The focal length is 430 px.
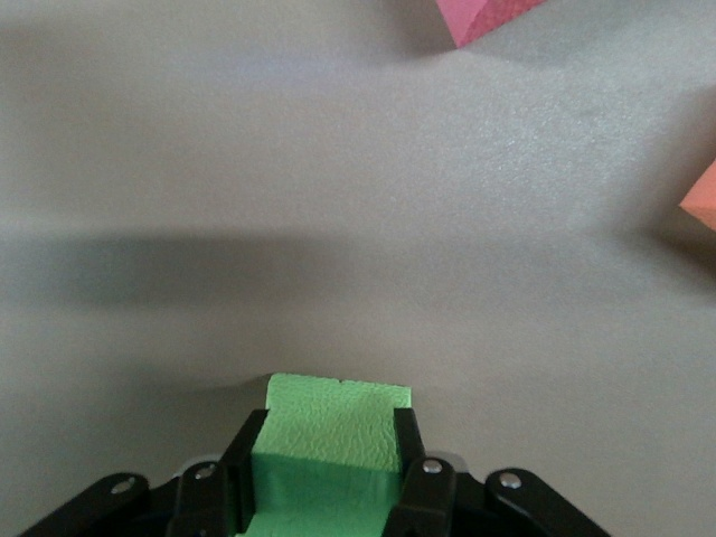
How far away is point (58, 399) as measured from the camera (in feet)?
0.620

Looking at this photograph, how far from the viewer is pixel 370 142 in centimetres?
16.7

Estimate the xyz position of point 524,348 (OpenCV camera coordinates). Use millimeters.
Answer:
(68, 32, 179)

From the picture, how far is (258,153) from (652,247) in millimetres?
160

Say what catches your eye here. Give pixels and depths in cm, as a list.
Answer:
- green block [327, 440]: 13.2 cm

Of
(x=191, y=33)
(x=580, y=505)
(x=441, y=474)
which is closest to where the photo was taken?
(x=441, y=474)

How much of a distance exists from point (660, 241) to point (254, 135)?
165 mm

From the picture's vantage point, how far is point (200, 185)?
0.564 feet

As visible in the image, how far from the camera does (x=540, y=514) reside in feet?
0.311

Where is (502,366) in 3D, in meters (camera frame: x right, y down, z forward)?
(0.059, 0.040, 0.180)

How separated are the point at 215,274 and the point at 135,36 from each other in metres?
0.096

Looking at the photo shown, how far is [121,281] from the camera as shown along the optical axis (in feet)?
0.588

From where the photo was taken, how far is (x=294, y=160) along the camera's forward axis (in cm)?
16.9

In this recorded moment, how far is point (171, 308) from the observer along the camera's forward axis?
7.11 inches

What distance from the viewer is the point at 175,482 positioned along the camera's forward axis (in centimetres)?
11.8

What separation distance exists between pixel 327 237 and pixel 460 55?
85mm

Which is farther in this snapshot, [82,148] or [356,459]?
[82,148]

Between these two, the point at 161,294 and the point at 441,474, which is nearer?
the point at 441,474
